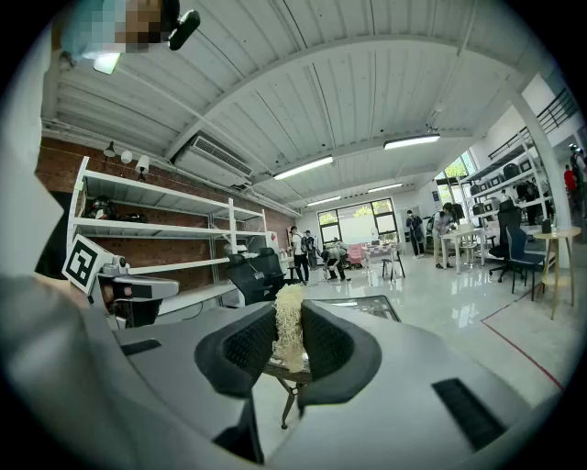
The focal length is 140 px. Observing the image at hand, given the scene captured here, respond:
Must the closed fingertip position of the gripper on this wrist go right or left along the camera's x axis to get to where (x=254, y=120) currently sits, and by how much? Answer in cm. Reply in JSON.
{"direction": "left", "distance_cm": 52.6}

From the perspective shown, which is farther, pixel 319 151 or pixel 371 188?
pixel 371 188

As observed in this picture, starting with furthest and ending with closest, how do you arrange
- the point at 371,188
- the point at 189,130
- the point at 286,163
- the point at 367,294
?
the point at 371,188
the point at 286,163
the point at 367,294
the point at 189,130

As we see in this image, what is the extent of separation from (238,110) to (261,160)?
1.219 m

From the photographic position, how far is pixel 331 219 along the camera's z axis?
5.399 m

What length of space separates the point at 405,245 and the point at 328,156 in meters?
4.539

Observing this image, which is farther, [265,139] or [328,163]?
[328,163]

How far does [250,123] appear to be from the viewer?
5.551 ft

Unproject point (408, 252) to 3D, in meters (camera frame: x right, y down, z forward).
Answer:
(4.361, 0.769, 4.252)

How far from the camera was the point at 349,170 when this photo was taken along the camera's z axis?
11.034 feet

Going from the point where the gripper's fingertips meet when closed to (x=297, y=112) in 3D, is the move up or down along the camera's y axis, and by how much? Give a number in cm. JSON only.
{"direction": "up", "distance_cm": 175.2}

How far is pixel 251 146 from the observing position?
2.189 meters

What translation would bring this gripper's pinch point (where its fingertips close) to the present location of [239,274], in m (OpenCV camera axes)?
(-0.683, 0.505, 1.646)

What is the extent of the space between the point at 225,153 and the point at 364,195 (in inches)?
196.21

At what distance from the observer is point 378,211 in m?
4.848

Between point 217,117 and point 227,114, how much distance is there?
13.6 cm

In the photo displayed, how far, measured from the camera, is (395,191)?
4.502m

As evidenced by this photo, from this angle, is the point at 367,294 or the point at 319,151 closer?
the point at 367,294

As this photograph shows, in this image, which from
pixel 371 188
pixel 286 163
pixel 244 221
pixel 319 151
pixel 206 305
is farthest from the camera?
pixel 371 188

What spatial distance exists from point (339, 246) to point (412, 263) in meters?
2.262

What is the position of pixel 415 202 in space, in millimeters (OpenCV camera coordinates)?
(4705, -1139, 4207)

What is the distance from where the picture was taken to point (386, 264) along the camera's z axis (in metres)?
2.970

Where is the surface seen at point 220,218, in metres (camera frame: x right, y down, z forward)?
(-1.447, -0.291, 2.650)

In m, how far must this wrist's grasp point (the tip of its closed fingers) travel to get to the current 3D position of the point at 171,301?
1.930

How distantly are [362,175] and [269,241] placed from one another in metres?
3.284

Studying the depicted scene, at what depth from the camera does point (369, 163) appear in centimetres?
305.7

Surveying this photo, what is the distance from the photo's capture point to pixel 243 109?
4.684ft
